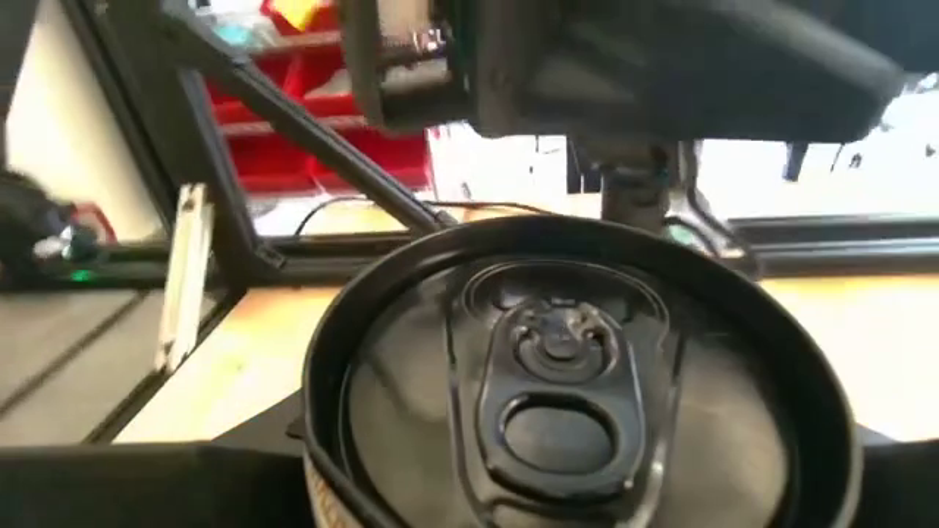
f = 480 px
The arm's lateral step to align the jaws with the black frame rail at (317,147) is 14 cm left.
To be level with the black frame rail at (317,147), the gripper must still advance 28 cm.
